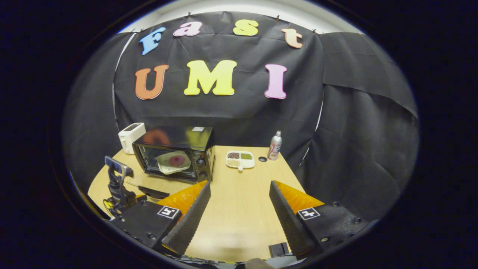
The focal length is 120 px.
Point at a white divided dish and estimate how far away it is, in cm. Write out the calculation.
Location: (239, 163)
Edges: (225, 161), (254, 161)
Size in the image = 254 - 225 = 29 px
Real size ~ 15.3 cm
Depth = focal length * real size / size in the image = 120 * 15.3 / 29 = 63.3 cm
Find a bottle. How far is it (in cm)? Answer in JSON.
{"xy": [276, 142], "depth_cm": 61.7}
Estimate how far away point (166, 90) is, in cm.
66.1
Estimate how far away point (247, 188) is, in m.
0.459
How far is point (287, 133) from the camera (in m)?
0.852
